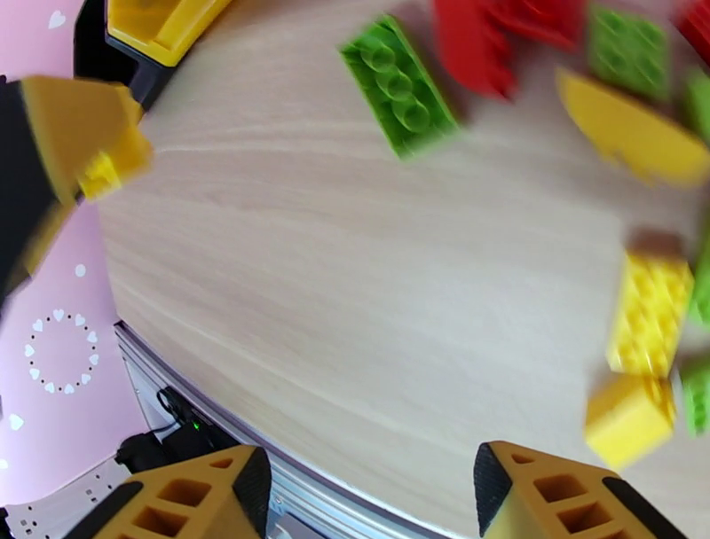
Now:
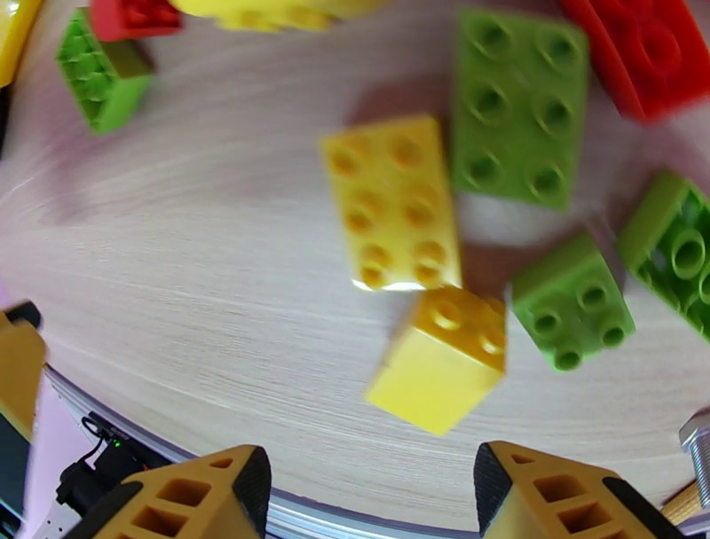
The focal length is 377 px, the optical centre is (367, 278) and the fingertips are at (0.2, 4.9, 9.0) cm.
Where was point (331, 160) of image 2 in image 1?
[632, 278]
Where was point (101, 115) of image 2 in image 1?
[416, 146]
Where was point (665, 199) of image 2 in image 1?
out of view
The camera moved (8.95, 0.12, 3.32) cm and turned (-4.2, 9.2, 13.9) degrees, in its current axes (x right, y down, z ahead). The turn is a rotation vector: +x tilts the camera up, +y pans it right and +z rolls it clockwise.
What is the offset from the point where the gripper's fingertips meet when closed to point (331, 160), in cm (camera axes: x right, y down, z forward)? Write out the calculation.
Same point in image 1: (632, 278)
Lens distortion: too large to triangulate
Depth ≈ 9.6 cm
Right of the camera = (x − centre x) × depth / focal length = (331 − 367) × 9.6 / 377 = -0.9 cm
Down from the camera = (y − centre y) × depth / focal length = (160 − 278) × 9.6 / 377 = -3.0 cm
From the fingertips = (right, down, depth) − fingertips = (-0.9, -3.0, 9.6) − (0.2, 4.9, 9.0) = (-1.1, -7.9, 0.6) cm
Between the fingers? no
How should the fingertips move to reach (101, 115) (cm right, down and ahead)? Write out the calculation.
Same point in image 1: (416, 146)
Lens distortion: too large to triangulate
Depth ≈ 10.9 cm
Right of the camera ≈ -10.8 cm
Down from the camera ≈ -6.6 cm
From the fingertips = (right, down, depth) − fingertips = (-10.8, -6.6, 10.9) − (0.2, 4.9, 9.0) = (-11.0, -11.5, 1.9) cm
Between the fingers? no
